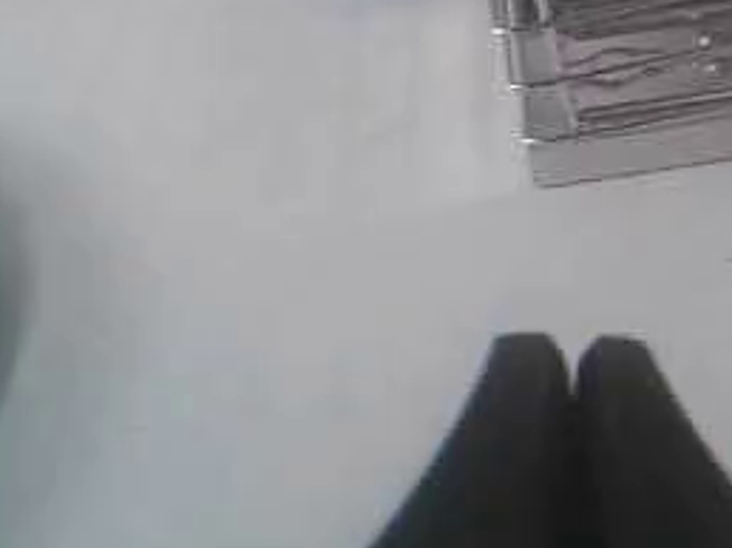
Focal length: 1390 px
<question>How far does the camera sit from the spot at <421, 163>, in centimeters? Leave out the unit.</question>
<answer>38.2</answer>
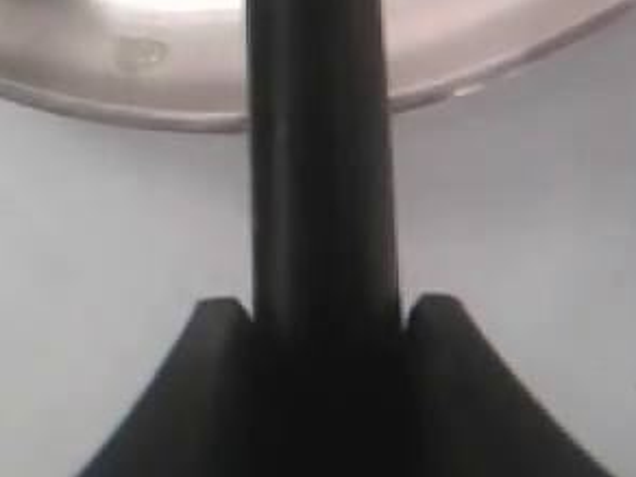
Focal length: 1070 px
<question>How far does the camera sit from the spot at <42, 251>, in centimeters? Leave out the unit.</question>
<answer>21.3</answer>
